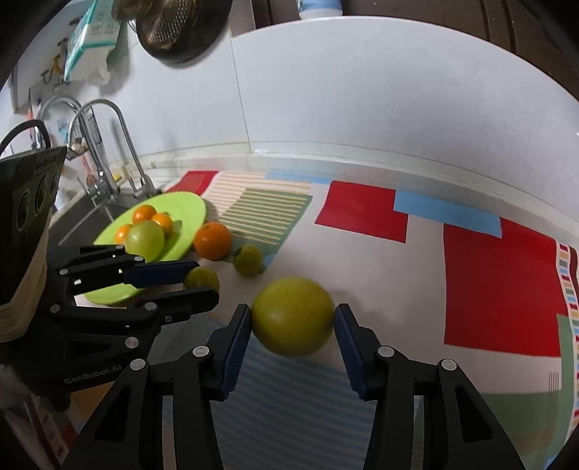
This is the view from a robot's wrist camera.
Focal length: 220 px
Does the yellow-green fruit at x=292, y=312 fall short of being as far from the camera as the green apple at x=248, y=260?
yes
If the gripper always grabs whichever remaining object is closest to the camera, would it grab the green apple later than the yellow-green fruit at x=292, y=312?
yes
